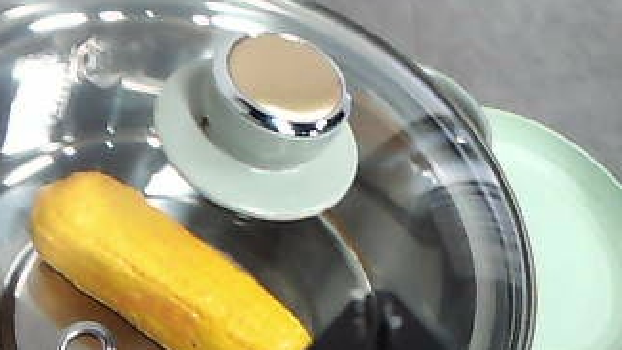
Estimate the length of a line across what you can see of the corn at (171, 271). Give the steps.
Physical span ≈ 4.2 cm
Endpoints: (132, 325), (196, 237)
Apparent span = √((196 - 132)² + (325 - 237)²) = 109 px
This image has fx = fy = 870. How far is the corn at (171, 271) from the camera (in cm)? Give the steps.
Distance from the camera = focal length × physical span / apparent span = 870 × 4.2 / 109 = 33.5 cm
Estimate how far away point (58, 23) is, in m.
0.346
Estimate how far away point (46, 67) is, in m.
0.347
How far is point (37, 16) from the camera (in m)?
0.339
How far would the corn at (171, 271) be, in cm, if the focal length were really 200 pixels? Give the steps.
Distance from the camera = focal length × physical span / apparent span = 200 × 4.2 / 109 = 7.7 cm
